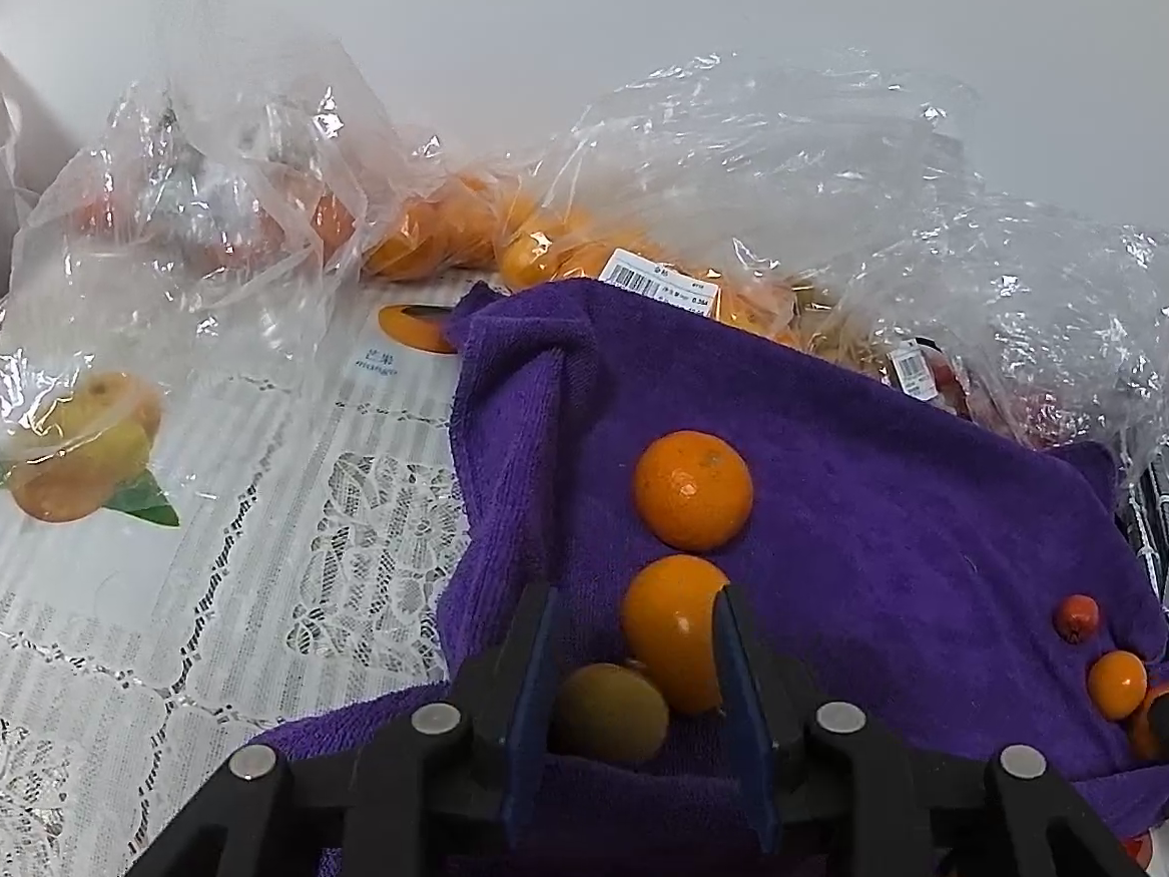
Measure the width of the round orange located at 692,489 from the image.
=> 4.1 centimetres
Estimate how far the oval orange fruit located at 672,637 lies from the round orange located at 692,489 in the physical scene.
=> 5.6 centimetres
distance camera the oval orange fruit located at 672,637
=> 14.4 centimetres
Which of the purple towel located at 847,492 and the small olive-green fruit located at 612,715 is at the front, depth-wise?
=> The small olive-green fruit
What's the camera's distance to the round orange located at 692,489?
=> 18.9 centimetres
